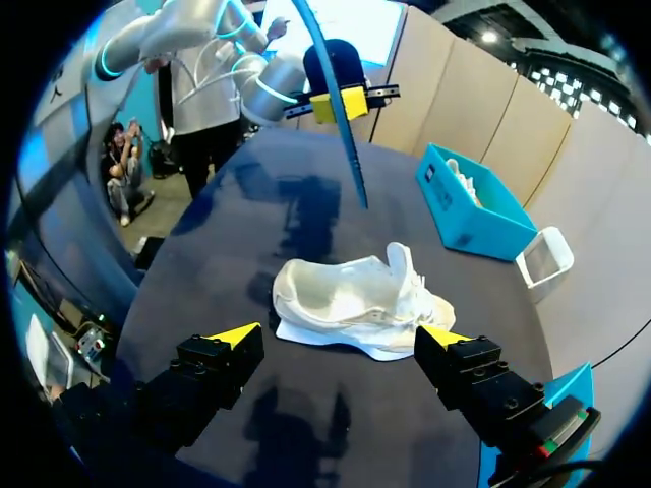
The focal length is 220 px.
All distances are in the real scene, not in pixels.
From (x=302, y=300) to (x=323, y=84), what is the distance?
26.6 centimetres

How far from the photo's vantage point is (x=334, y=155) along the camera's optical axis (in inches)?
27.83

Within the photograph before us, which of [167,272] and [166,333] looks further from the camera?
[167,272]

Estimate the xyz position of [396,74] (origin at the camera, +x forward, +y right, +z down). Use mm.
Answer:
(1340, 482, -1509)

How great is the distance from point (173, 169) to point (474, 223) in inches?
102.03

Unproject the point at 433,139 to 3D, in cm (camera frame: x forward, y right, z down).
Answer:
(195.7, 102.2, -120.2)

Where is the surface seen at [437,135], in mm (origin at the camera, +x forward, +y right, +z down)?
(1910, 1058, -1237)

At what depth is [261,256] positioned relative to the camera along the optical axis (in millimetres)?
377

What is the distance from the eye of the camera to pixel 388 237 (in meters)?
0.474

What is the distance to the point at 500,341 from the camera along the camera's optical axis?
340 millimetres

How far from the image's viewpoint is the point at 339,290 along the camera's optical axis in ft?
0.943

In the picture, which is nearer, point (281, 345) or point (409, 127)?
point (281, 345)

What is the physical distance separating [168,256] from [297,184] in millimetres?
369

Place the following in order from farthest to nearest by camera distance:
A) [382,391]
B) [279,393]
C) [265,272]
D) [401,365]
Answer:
[265,272]
[401,365]
[382,391]
[279,393]

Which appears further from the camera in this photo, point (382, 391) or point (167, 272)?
point (167, 272)

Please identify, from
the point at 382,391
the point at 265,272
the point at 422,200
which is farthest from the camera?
the point at 422,200

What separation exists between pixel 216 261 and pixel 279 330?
0.183 metres

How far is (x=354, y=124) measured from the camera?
5.667ft

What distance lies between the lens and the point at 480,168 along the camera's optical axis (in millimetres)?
660

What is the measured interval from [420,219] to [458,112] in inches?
80.06

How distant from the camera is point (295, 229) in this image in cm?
43.8

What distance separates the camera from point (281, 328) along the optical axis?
0.278 metres

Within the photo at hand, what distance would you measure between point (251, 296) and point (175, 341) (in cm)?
15.5
